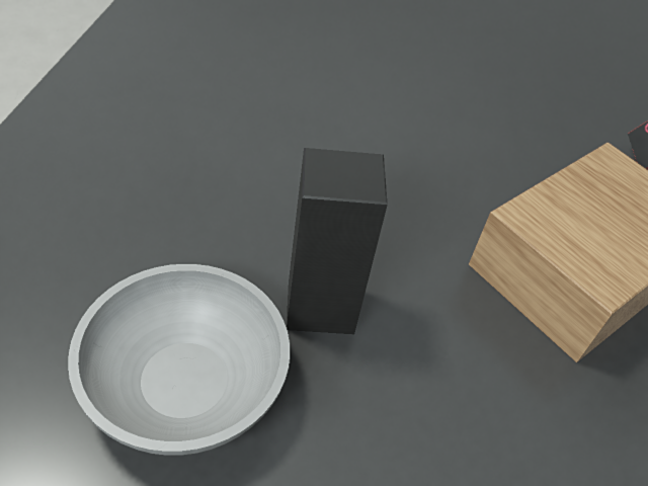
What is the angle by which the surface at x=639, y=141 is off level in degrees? 90
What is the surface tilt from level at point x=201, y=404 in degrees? 0
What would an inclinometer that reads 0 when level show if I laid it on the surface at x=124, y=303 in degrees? 65
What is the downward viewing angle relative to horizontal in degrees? 49
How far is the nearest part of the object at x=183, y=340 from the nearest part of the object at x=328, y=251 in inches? 0.4
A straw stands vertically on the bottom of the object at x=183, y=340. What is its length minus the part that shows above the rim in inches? 1.2
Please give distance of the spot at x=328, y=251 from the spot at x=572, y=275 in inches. 5.4
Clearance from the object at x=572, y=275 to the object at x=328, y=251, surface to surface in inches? 3.1
